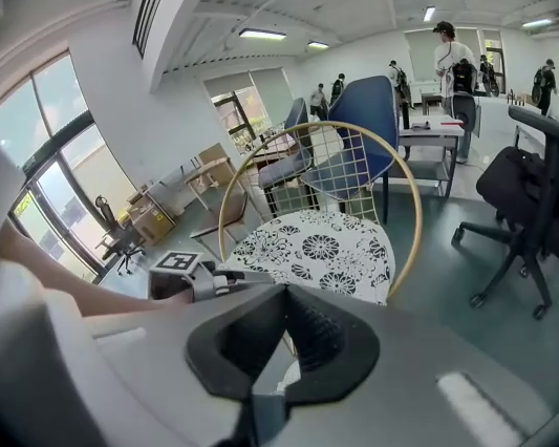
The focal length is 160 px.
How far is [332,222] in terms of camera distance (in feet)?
1.444

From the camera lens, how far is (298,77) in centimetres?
457.8

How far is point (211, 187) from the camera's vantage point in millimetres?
3141

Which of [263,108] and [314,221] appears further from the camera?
[263,108]

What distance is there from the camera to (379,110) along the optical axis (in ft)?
1.768

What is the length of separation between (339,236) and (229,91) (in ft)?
15.247

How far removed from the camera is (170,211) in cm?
265.7

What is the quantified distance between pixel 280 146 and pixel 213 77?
11.237 ft

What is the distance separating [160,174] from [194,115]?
144.6 cm

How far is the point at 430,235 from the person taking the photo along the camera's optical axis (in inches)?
27.11

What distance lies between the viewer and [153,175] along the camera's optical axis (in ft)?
8.319

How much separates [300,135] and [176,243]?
2.070 meters

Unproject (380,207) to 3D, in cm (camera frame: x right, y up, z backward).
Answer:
(75.8, 11.2, -106.0)

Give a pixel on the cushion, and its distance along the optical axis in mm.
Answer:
[321, 249], 410 mm

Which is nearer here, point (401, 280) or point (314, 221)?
point (401, 280)

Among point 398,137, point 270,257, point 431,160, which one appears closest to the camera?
point 270,257

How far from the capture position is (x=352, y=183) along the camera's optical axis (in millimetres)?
645

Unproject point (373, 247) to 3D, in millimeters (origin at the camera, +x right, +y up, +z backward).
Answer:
(209, -56, -320)
